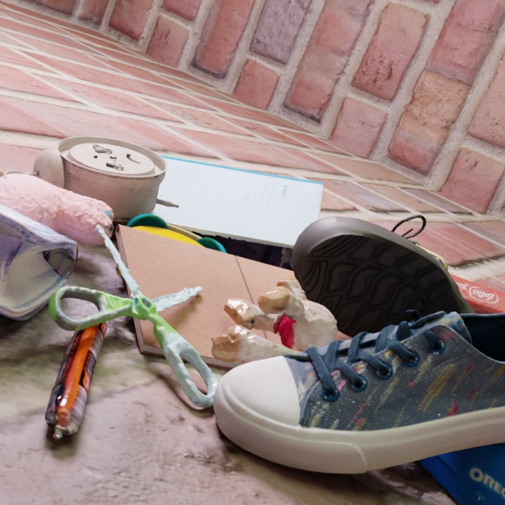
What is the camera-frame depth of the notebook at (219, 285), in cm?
62.5
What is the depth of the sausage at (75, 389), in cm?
45.4
